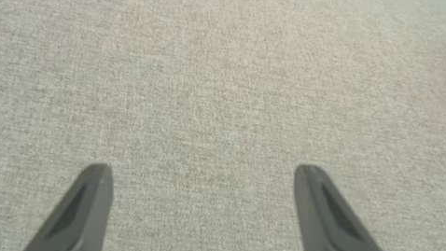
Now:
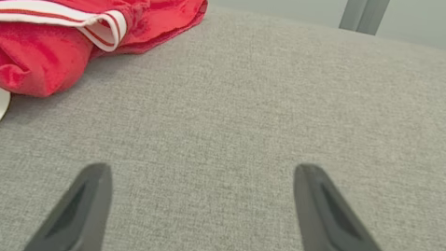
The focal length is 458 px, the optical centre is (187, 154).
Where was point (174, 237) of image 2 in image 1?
out of view
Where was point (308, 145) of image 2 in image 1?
[150, 45]
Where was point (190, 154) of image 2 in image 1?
[0, 52]
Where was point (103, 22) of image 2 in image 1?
out of view
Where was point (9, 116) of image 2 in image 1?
out of view
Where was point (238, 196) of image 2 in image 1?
[53, 100]
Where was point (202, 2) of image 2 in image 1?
out of view
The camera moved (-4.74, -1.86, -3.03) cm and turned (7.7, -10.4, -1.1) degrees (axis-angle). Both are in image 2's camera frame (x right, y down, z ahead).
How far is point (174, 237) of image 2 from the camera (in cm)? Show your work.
Match in image 1: out of view, so can't triangulate
Depth: about 21.3 cm
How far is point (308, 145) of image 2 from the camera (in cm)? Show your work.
Match in image 1: (150, 45)
Lens distortion: small
With the camera's turn undone = (150, 45) rotated by (-7.7, 10.4, 1.1) degrees = (235, 108)
Parallax in x = 235 - 308 = -73 px
Pixels from centre = 235 - 187 = 48 px
Depth = (focal length * move right - pixels from centre * move ahead) / parallax = (458 * (-4.74) - 48 * (-3.03)) / (-73) = (-2170.92 - (-145.44)) / (-73) = -2025.48 / (-73) = 27.7 cm
